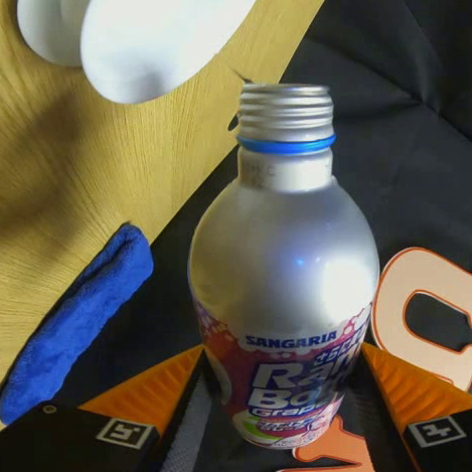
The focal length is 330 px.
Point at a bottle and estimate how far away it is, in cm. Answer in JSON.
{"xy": [282, 268], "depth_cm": 8.4}
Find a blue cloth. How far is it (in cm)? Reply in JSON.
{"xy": [117, 273], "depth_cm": 36.1}
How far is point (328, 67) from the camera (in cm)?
74.2
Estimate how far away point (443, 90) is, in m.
0.711
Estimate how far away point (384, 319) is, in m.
0.576
